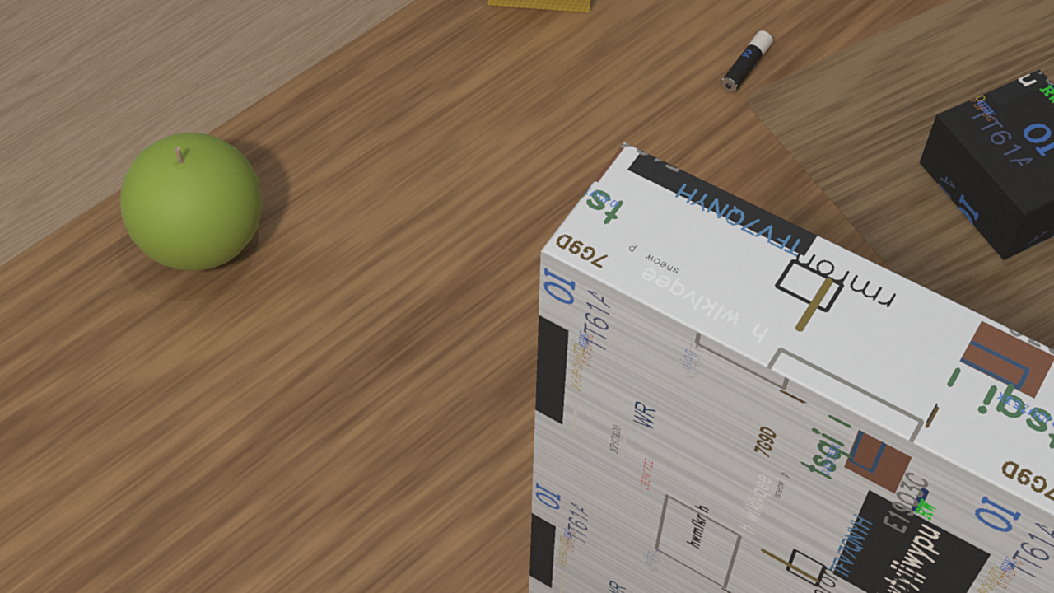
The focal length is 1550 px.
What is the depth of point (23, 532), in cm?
72.7
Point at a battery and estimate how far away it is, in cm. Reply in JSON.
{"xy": [747, 61], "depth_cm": 88.5}
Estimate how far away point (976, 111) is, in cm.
82.3
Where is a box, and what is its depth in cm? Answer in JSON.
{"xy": [1000, 162], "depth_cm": 80.4}
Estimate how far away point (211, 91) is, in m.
1.736
